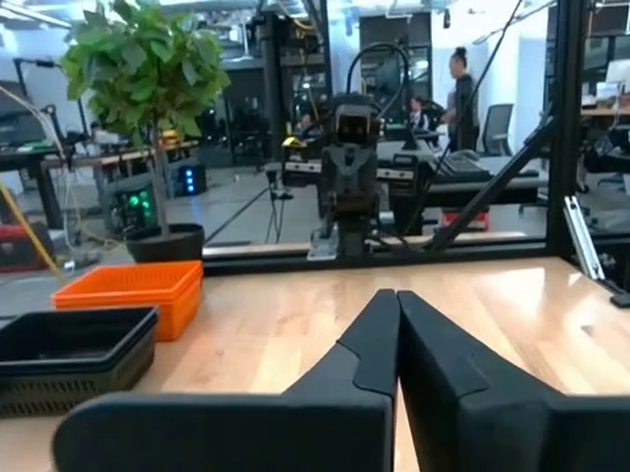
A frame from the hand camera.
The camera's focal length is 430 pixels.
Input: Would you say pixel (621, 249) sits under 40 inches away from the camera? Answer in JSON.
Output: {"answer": true}
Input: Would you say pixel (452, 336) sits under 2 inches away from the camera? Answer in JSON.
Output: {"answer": false}
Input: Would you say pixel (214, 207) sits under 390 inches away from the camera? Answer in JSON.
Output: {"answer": true}
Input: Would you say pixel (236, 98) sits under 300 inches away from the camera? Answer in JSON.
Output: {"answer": true}
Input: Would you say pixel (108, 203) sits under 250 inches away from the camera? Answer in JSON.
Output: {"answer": true}
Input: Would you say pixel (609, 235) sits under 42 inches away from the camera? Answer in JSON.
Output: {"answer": true}
